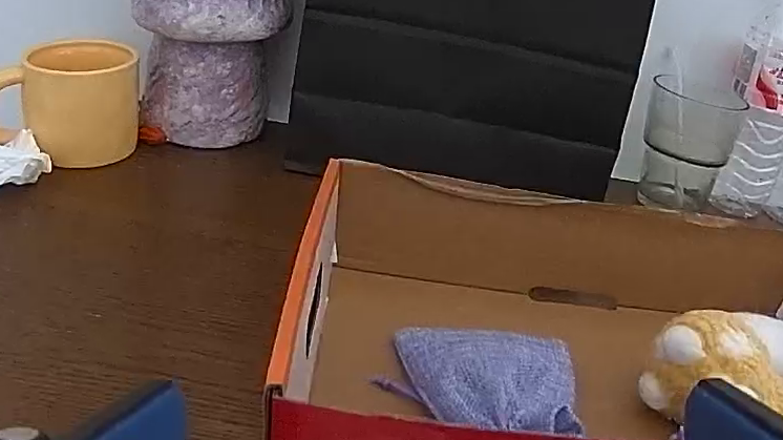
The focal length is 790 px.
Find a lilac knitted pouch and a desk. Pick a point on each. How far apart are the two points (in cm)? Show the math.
Lilac knitted pouch: at (489, 378), depth ≈ 35.0 cm
Desk: at (20, 318), depth ≈ 38.3 cm
Offset across the image ≈ 25.3 cm
Depth offset = 38.3 − 35.0 = 3.3 cm
Straight-line distance = √(offset across the image² + depth offset²) = √(25.3² + 3.3²) = 25.5 cm
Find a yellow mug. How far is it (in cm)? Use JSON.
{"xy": [80, 99], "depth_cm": 53.2}
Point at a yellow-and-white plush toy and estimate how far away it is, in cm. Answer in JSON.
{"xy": [739, 347], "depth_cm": 36.9}
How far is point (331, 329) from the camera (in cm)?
42.8
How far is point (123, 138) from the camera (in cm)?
57.4
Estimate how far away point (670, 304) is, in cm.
50.7
